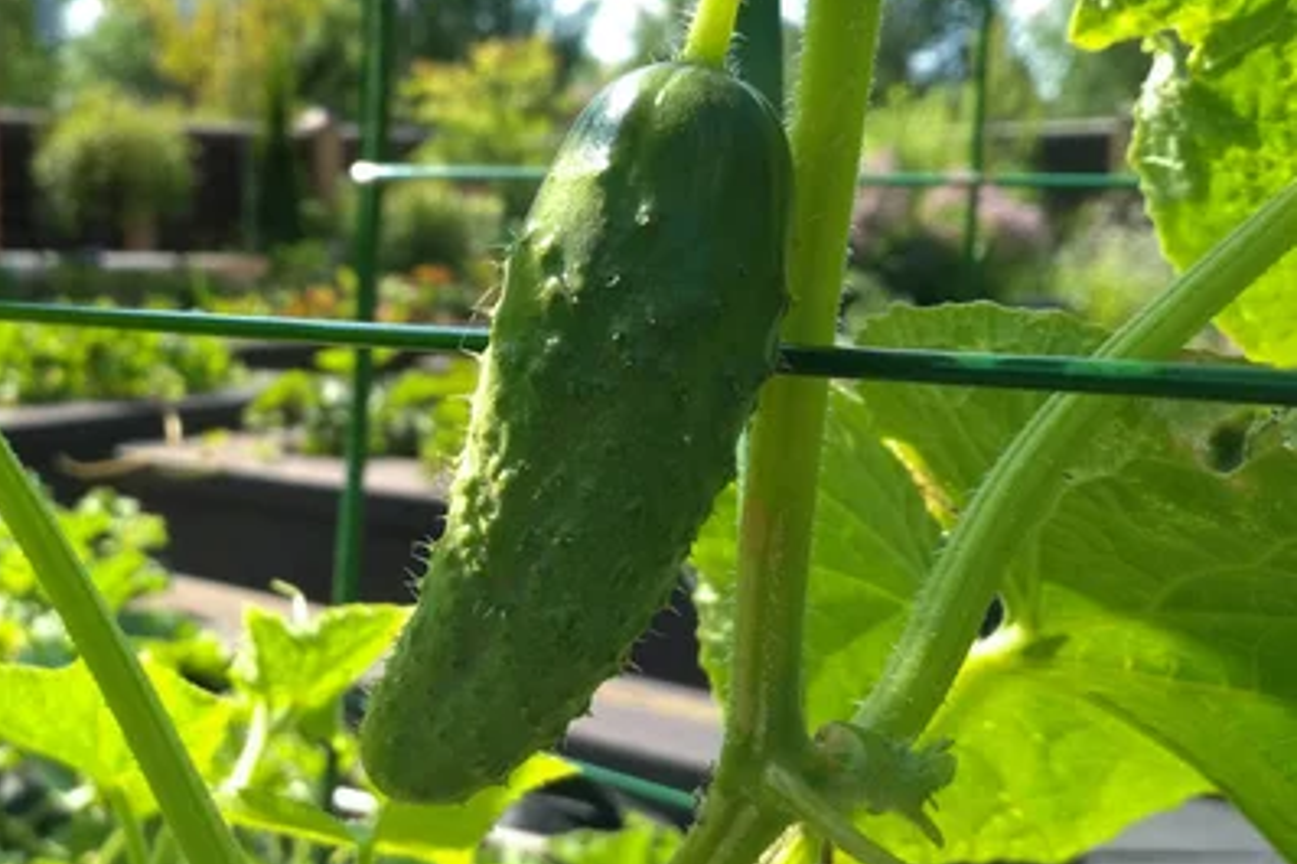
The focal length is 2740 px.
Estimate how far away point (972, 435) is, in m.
0.428
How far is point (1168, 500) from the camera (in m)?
0.407
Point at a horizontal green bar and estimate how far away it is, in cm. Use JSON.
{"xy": [868, 180], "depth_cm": 54.7}
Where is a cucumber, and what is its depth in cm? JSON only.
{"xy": [591, 422], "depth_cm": 35.4}
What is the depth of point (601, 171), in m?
0.358
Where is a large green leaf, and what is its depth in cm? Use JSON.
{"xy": [1015, 679], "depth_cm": 43.0}
